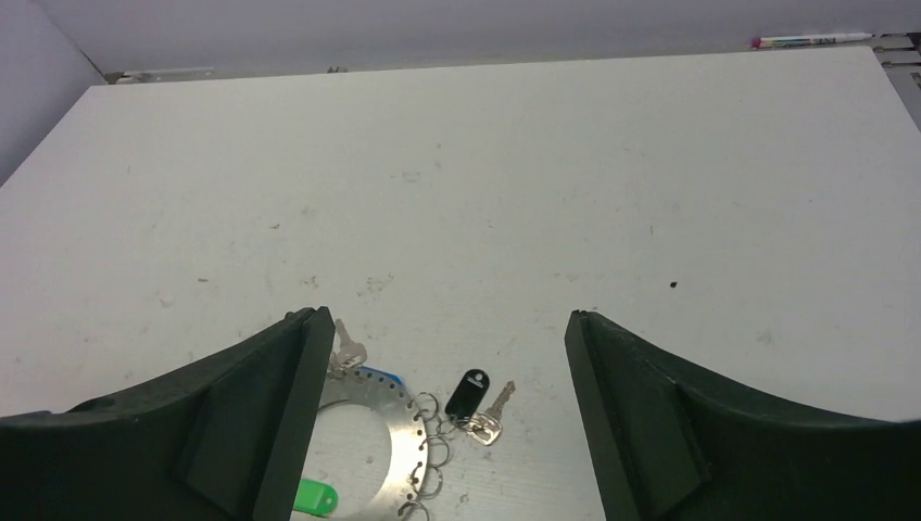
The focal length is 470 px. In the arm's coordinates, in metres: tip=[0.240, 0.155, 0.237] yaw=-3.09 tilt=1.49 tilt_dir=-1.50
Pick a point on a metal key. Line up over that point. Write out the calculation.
Metal key: at (484, 428)
Where the gripper would land: (507, 470)
Gap right in the image ≈ -0.015 m
Gap up in the image ≈ 0.031 m
Image right, in the arm's axes = (cos(yaw), sin(yaw)) = (cos(-3.09), sin(-3.09)) = (-0.999, -0.052)
Image up, in the arm's axes = (-sin(yaw), cos(yaw)) = (0.052, -0.999)
Move = gap right × image right + gap up × image up = -0.015 × (-0.999, -0.052) + 0.031 × (0.052, -0.999) = (0.017, -0.030) m
Target = tip + move = (0.240, 0.155) + (0.017, -0.030) = (0.257, 0.125) m
Length of the move = √(0.017² + (-0.030)²) = 0.034 m
Already lined up (within 0.02 m)? 0.034 ≥ 0.02, so no
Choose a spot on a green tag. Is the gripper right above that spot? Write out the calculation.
Green tag: at (317, 498)
Where the gripper would land: (507, 470)
Gap right in the image ≈ -0.141 m
Gap up in the image ≈ -0.017 m
Image right, in the arm's axes = (cos(yaw), sin(yaw)) = (cos(-3.09), sin(-3.09)) = (-0.999, -0.052)
Image up, in the arm's axes = (-sin(yaw), cos(yaw)) = (0.052, -0.999)
Move = gap right × image right + gap up × image up = -0.141 × (-0.999, -0.052) + (-0.017) × (0.052, -0.999) = (0.140, 0.024) m
Target = tip + move = (0.240, 0.155) + (0.140, 0.024) = (0.380, 0.179) m
Length of the move = √(0.140² + 0.024²) = 0.142 m
Lined up (within 0.02 m)? 0.142 ≥ 0.02, so no
